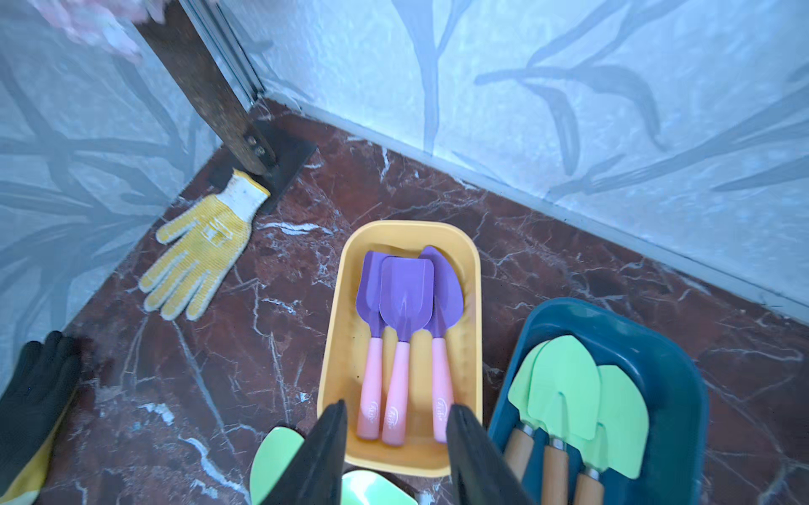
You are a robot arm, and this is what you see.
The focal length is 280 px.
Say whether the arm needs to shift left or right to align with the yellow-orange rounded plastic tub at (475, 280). right
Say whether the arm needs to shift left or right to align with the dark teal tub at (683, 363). right
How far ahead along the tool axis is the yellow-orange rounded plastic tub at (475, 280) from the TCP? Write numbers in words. two hundred fourteen millimetres
